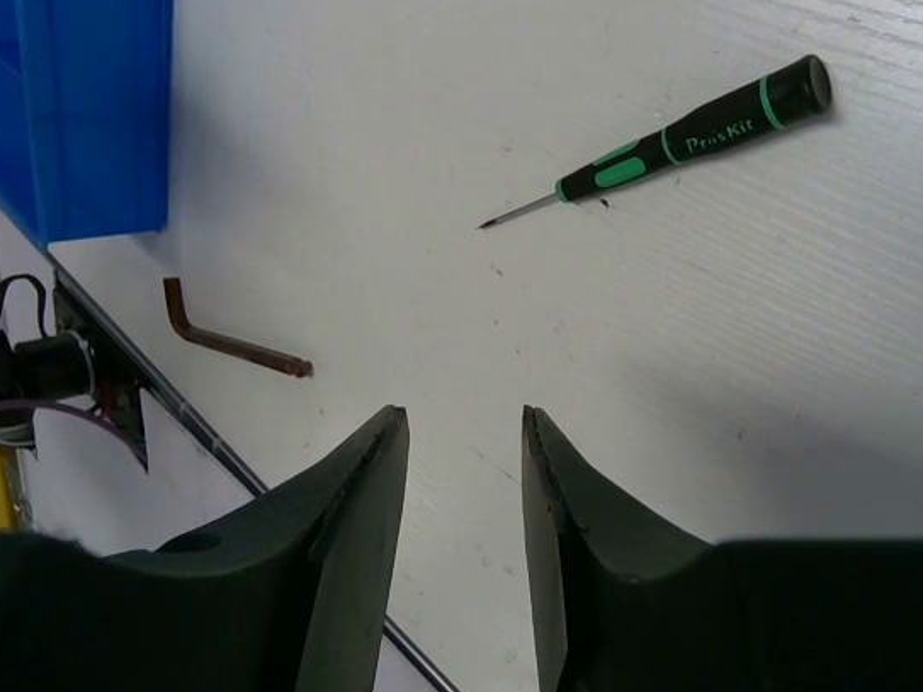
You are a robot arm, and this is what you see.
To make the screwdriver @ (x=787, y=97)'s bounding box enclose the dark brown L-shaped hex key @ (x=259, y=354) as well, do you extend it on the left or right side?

Left.

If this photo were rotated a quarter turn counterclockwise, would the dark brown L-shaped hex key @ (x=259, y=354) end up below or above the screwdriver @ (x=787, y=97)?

Below.

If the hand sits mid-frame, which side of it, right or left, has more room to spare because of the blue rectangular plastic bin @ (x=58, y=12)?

Right.

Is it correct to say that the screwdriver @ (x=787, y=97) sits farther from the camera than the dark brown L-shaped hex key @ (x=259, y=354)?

No.

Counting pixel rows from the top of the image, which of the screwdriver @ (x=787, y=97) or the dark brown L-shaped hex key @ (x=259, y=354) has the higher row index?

The dark brown L-shaped hex key.

